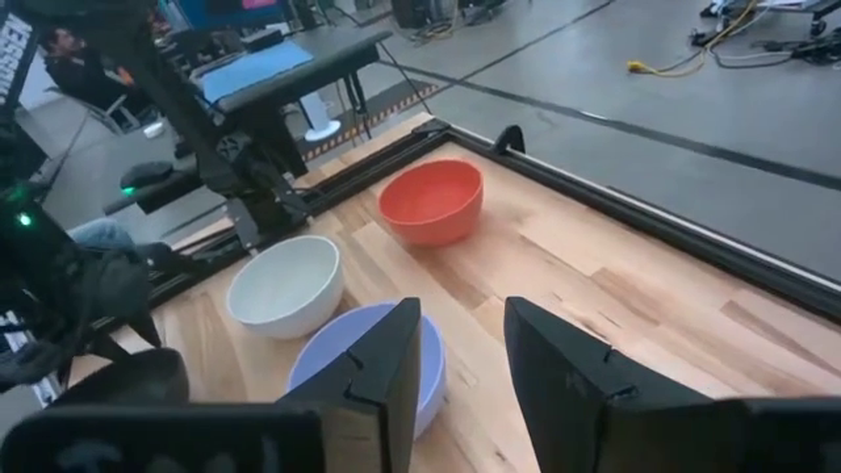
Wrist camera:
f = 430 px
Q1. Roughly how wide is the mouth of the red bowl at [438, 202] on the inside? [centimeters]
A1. 14.6

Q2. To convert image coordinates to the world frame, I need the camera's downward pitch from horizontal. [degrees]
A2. 38

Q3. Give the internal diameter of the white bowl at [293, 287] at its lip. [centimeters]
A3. 13.9

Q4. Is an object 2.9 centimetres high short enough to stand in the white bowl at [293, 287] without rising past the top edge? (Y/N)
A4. Y

